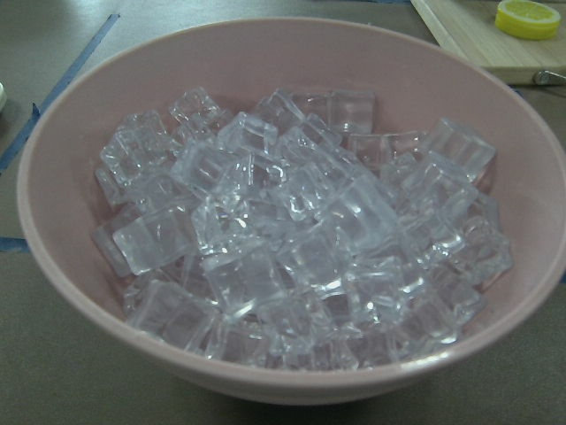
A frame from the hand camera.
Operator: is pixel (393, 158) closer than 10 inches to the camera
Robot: yes
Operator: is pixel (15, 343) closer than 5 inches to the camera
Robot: no
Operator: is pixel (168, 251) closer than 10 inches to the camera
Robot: yes
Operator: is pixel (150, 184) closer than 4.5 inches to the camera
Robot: no
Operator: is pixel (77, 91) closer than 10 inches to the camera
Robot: yes
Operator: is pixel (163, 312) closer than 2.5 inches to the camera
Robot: no
